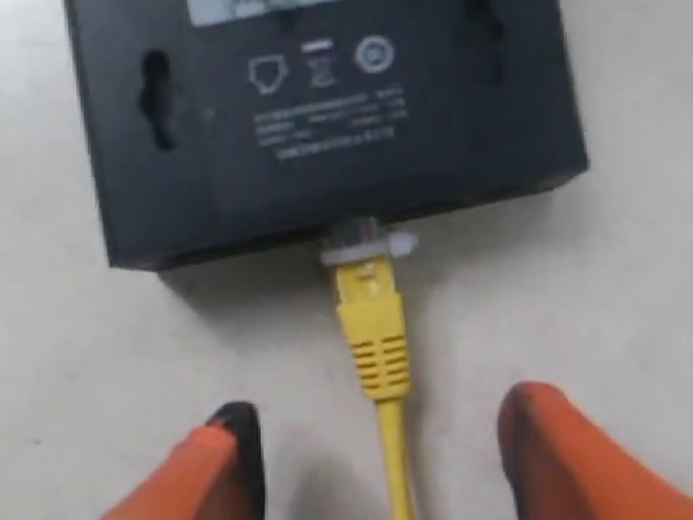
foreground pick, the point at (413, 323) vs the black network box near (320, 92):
black network box near (320, 92)
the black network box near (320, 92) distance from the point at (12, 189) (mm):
68
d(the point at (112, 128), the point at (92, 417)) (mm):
58
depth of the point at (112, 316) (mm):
139
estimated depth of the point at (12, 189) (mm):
140
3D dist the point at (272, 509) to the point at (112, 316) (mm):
48
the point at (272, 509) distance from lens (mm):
136
